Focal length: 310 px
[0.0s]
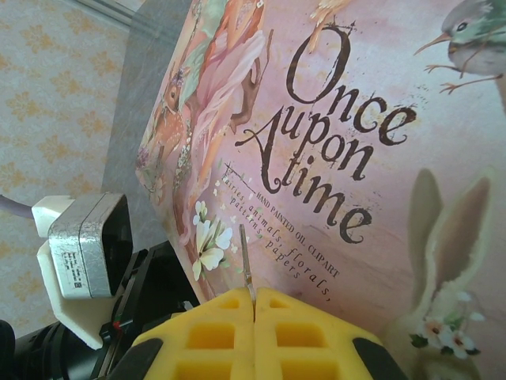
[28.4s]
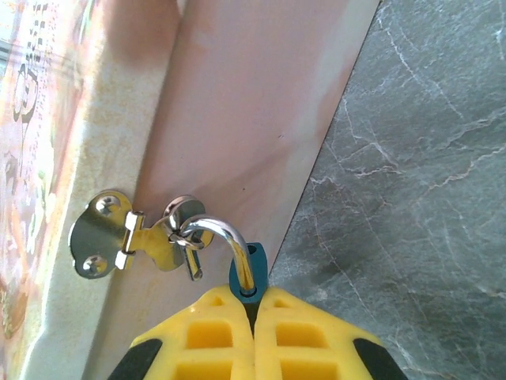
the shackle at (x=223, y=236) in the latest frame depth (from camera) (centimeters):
7.8
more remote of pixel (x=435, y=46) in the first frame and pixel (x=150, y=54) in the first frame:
pixel (x=150, y=54) in the first frame
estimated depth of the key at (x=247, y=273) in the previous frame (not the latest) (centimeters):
11.5
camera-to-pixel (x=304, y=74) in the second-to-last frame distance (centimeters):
10.9
